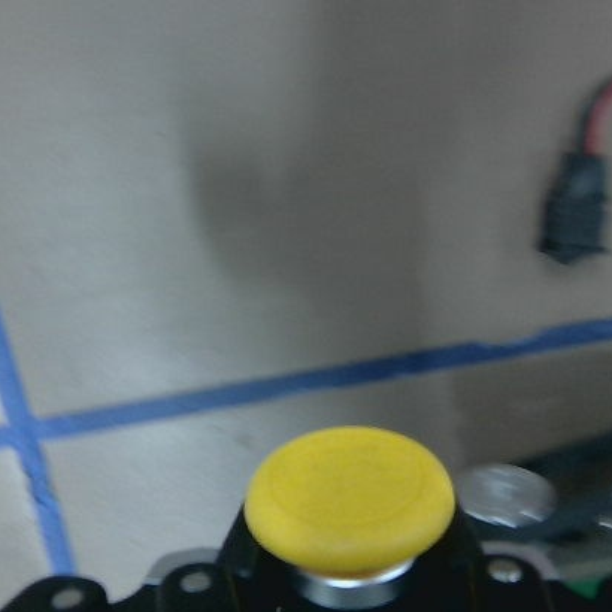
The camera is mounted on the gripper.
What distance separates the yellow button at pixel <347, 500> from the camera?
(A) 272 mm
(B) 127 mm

(B)

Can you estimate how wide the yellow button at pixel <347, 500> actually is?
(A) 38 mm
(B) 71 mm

(A)

